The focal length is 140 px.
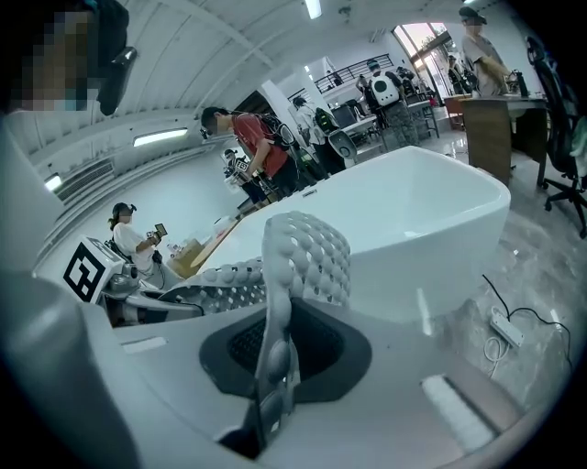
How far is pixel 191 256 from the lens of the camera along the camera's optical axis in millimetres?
2148

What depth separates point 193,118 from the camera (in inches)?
72.99

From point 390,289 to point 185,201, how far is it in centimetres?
389.6

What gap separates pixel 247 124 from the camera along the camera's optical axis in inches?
34.95

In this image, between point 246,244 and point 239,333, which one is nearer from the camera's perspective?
point 239,333

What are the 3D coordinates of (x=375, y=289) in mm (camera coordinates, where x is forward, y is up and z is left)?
(355, -174, -247)

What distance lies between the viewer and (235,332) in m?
0.061

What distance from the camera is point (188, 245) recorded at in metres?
2.182

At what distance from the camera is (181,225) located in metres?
2.648

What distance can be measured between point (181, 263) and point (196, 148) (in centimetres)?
306.3

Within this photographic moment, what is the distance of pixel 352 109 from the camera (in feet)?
7.376

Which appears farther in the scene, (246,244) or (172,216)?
(172,216)

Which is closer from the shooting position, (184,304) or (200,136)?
(184,304)

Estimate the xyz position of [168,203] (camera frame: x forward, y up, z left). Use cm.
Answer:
(245.4, 61.3, 275.9)

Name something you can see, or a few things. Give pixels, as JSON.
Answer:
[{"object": "bathtub", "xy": [414, 212]}, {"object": "office chair", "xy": [562, 137]}, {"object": "mat", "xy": [307, 253]}]

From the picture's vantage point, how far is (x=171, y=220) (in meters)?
2.464

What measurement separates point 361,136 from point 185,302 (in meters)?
3.655

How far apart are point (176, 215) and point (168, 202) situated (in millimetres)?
351
